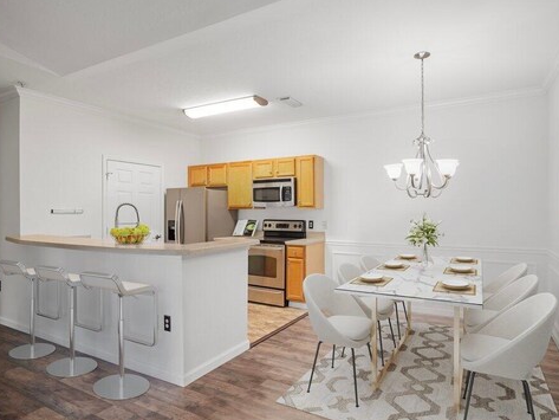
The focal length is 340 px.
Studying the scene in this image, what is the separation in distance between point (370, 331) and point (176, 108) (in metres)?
3.72

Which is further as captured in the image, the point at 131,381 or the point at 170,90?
the point at 170,90

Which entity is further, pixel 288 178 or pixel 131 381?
pixel 288 178

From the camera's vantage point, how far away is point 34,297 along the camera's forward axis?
3366 millimetres

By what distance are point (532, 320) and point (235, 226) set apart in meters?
4.49

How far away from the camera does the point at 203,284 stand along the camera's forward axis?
2.86m

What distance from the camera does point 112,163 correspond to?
16.1 feet

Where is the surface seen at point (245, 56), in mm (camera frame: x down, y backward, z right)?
(-1344, -3061, -286)

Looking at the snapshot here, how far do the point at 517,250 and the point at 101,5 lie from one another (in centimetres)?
459

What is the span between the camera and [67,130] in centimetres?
444

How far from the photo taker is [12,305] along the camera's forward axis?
4169mm

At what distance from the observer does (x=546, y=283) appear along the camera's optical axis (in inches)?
141

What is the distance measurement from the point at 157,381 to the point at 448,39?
3.54 metres

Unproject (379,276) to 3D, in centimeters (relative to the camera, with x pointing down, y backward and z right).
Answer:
(52, -260, 79)

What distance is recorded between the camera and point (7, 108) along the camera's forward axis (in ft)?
13.7

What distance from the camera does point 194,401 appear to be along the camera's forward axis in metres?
2.42

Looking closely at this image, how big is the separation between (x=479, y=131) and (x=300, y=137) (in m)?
2.45

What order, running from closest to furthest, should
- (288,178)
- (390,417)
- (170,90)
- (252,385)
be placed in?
(390,417) → (252,385) → (170,90) → (288,178)

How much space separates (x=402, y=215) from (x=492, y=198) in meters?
1.08

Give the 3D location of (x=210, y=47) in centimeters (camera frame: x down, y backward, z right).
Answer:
(-135, -295, -56)

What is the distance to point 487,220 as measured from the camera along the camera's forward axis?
3.92m

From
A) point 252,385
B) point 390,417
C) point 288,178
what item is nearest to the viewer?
point 390,417

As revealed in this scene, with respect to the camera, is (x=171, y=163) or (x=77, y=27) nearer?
(x=77, y=27)
